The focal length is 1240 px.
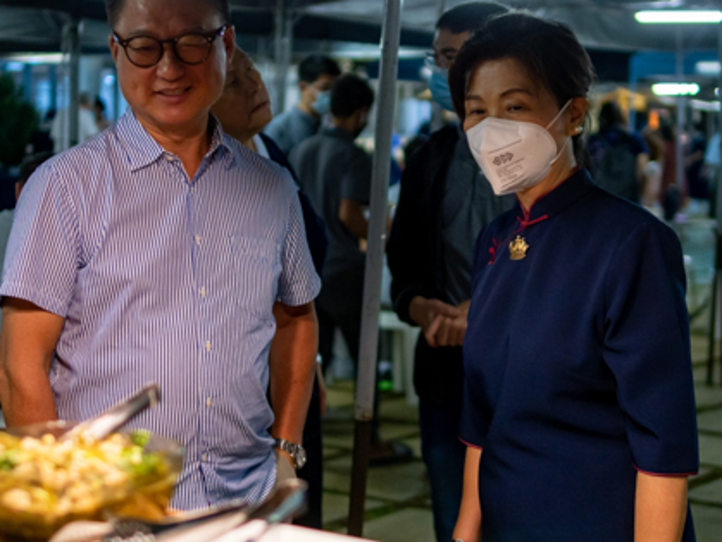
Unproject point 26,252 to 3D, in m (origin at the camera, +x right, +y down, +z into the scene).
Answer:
(-0.55, -0.03, 2.04)

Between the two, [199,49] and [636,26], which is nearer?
[199,49]

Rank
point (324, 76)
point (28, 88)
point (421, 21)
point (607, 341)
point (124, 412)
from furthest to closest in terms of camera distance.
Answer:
point (28, 88)
point (421, 21)
point (324, 76)
point (607, 341)
point (124, 412)

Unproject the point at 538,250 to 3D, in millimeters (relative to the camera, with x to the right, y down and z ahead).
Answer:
(288, -34, 2013)

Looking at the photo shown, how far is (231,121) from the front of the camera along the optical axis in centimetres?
319

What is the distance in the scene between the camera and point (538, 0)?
34.6 feet

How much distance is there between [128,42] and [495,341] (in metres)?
0.79

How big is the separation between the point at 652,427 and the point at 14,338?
103cm

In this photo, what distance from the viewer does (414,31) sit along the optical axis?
12.2m

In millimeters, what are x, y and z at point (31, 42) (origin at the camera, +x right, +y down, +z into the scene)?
(-3301, -2299, 12349)

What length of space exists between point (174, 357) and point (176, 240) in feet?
0.66

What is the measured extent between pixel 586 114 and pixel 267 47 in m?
14.0

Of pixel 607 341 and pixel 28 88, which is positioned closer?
pixel 607 341

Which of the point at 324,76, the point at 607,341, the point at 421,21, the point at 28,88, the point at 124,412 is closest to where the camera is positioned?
the point at 124,412

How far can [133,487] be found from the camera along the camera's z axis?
53.4 inches

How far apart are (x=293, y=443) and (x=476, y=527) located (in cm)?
45

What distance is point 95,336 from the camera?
2.07 meters

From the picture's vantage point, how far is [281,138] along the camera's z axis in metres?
7.52

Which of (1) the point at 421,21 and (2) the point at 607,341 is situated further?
(1) the point at 421,21

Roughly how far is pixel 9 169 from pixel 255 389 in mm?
16628

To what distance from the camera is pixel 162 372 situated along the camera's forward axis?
81.8 inches

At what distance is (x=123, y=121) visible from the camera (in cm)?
221

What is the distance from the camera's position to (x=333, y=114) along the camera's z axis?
6.47 metres
